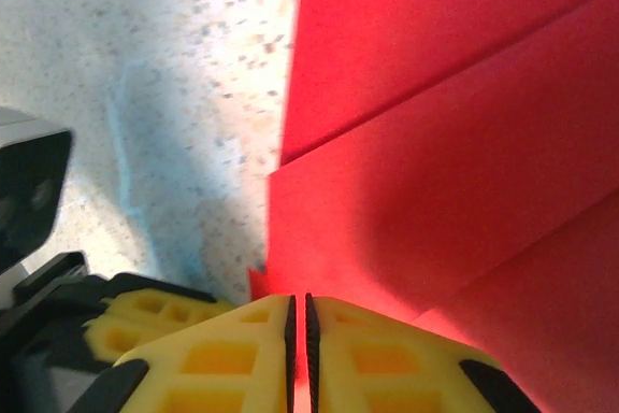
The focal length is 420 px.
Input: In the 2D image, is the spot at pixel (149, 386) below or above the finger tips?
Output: Below
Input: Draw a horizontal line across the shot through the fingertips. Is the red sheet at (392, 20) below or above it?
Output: Above
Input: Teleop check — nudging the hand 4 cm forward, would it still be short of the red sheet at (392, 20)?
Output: No
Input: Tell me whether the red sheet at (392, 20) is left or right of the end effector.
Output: Right
